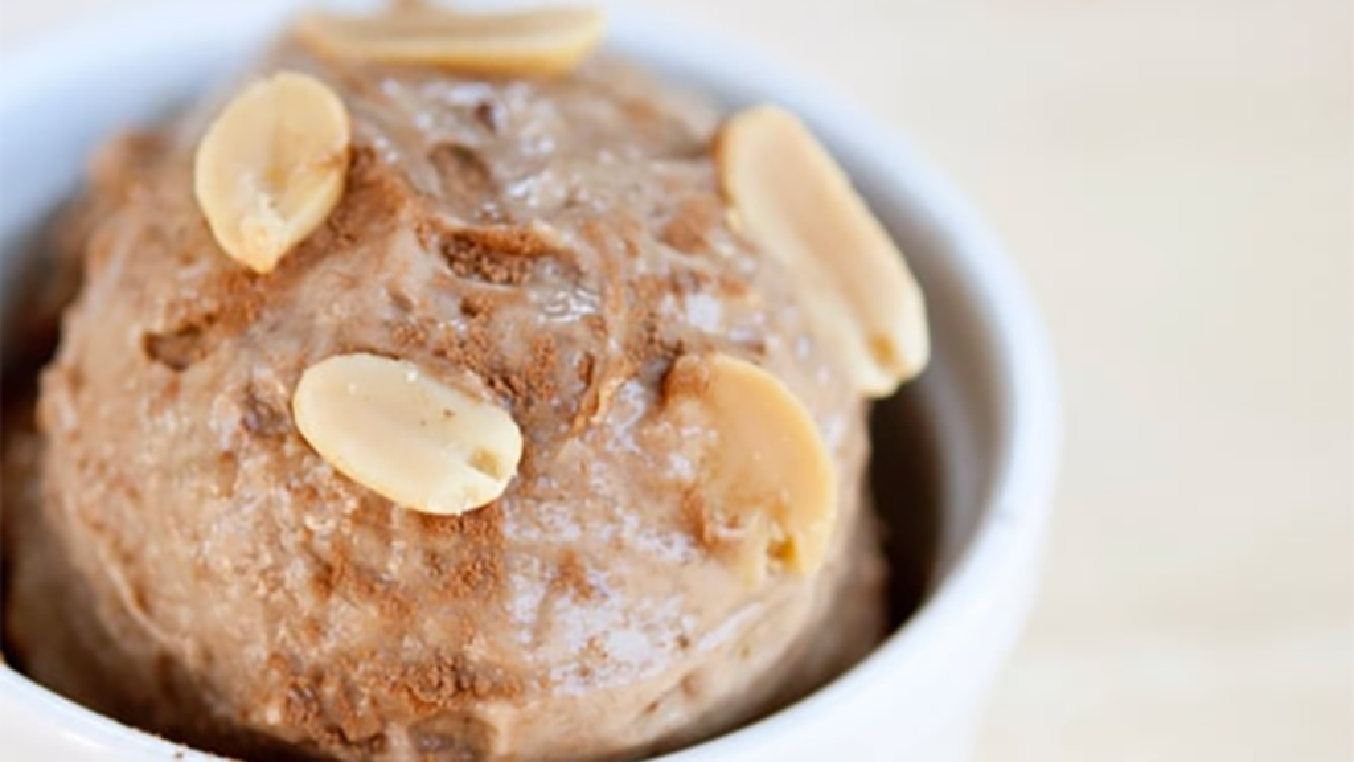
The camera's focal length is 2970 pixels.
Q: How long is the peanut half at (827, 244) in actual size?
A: 1.6 cm
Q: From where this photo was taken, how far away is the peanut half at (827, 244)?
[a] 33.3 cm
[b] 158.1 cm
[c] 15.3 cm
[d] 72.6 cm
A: c
